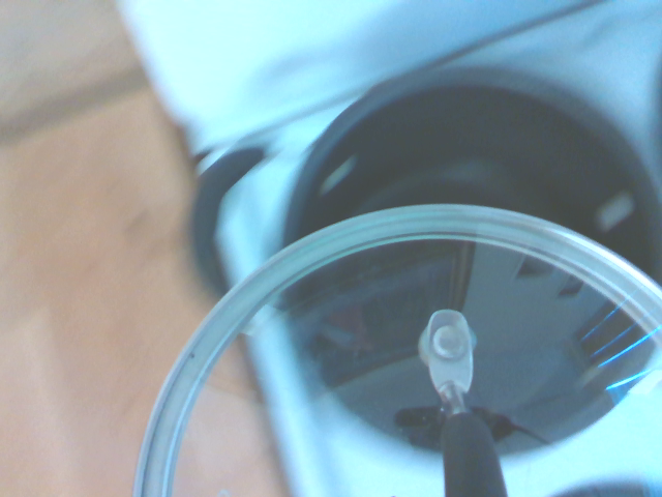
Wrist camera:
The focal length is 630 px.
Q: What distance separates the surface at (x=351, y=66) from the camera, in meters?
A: Approximately 0.363 m.
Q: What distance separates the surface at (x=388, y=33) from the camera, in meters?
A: Approximately 0.350 m.
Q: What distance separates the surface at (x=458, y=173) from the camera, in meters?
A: Approximately 0.334 m.
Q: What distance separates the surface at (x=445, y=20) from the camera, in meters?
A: Approximately 0.357 m.
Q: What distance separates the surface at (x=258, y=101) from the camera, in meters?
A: Approximately 0.362 m.
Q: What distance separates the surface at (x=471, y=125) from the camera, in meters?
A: Approximately 0.311 m.
